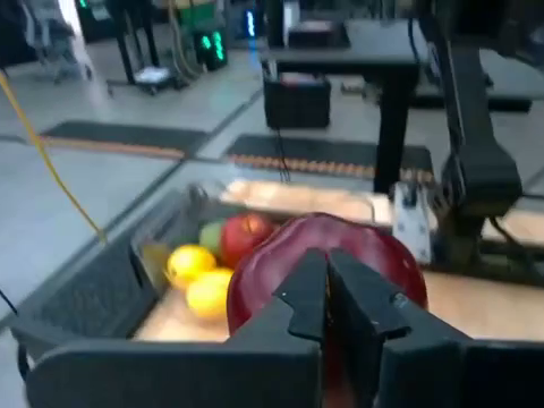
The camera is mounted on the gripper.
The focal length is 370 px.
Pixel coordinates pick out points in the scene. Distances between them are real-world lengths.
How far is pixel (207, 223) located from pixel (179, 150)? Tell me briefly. Estimated: 2.35m.
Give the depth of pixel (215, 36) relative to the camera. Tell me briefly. The depth is 4.45m.
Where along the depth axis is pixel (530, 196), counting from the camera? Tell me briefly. Estimated at 2.14m.
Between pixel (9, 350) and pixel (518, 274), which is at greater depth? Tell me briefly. I'd go with pixel (9, 350).
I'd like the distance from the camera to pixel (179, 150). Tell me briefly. Its depth is about 2.77m.
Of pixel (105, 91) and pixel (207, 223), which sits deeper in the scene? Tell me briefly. Pixel (105, 91) sits farther back.
